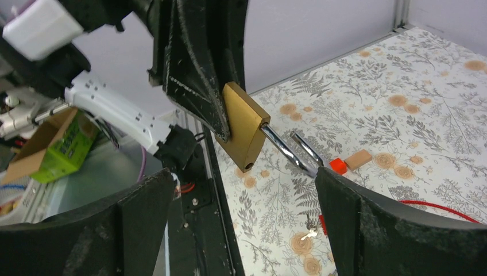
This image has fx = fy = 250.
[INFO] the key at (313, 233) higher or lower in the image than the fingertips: lower
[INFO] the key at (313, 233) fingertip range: 358 millimeters
